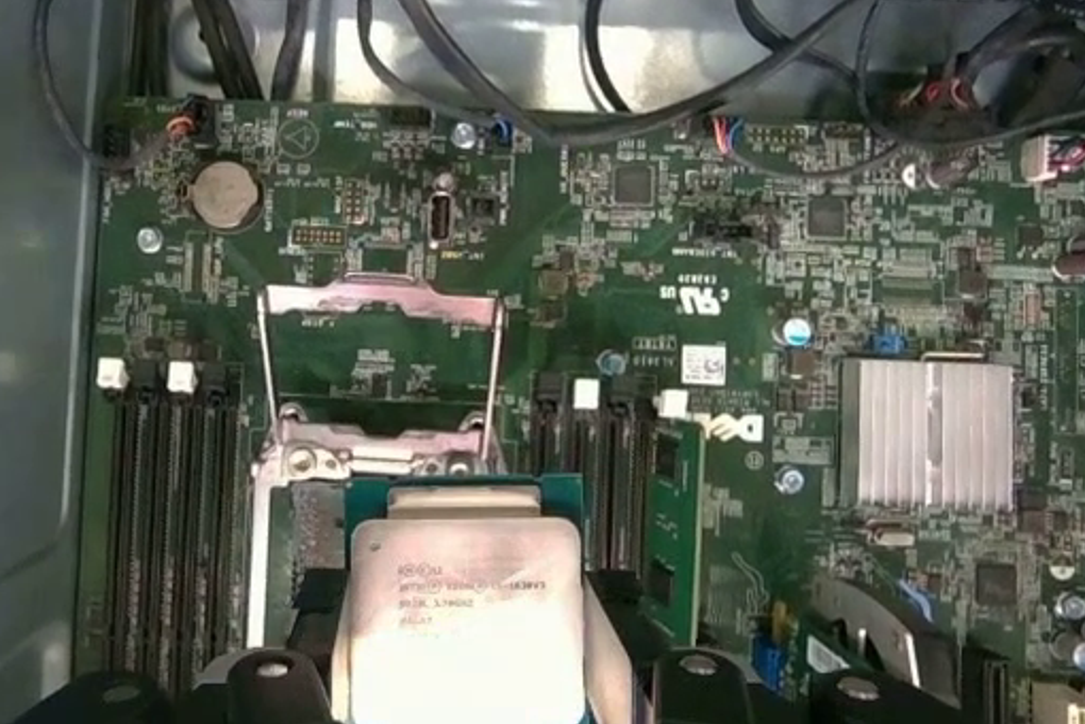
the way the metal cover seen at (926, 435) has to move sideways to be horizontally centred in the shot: left.
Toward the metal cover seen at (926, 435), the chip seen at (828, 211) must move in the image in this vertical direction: down.
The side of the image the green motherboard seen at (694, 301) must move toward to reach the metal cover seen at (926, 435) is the right.
